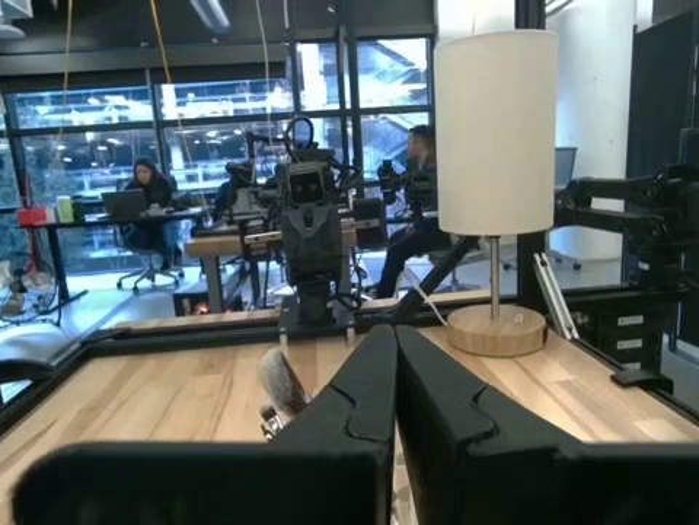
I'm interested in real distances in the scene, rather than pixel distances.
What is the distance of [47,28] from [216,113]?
1.639 m

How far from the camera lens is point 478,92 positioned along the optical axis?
58.8 centimetres

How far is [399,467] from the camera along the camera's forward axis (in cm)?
43.1

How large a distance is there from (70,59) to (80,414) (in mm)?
4786

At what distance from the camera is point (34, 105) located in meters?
4.350

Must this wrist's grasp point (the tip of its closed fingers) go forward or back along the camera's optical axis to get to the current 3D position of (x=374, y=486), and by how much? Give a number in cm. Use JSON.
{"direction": "back", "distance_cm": 7.3}

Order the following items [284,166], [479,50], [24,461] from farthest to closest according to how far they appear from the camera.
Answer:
[284,166], [479,50], [24,461]

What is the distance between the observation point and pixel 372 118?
15.121 ft

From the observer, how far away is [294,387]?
1.107ft

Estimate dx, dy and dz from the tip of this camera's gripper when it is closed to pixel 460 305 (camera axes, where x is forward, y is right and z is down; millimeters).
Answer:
(738, 190, 57)

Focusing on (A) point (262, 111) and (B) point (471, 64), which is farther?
(A) point (262, 111)

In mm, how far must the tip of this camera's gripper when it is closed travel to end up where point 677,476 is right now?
75

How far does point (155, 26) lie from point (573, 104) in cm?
373.3

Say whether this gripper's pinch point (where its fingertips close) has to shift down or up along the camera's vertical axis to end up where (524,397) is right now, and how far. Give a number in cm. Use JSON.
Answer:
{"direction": "down", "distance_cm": 13.6}

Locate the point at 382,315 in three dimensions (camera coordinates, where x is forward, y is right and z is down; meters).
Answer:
(0.804, 0.056, 0.091)

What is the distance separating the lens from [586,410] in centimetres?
50.3

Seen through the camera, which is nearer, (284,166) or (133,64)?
(284,166)

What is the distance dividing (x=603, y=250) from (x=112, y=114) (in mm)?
4604

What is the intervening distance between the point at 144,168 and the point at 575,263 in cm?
386.2

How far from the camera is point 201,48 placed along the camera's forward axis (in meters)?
4.325

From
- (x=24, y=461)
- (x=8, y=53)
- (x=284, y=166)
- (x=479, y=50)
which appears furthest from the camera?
(x=8, y=53)

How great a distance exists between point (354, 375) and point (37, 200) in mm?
5320

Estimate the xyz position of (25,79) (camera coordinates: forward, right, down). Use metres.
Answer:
(4.311, -2.968, -1.674)

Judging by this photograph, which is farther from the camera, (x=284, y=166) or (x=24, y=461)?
(x=284, y=166)

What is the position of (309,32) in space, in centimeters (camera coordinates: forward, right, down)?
(432.1, -36.6, -209.8)

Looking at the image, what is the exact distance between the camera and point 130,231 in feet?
13.567

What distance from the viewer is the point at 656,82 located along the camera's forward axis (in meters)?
2.615
